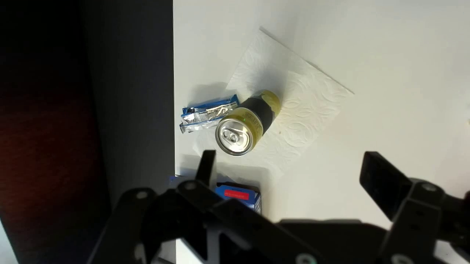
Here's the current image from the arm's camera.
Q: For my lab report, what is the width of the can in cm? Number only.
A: 5
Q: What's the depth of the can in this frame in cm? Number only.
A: 34
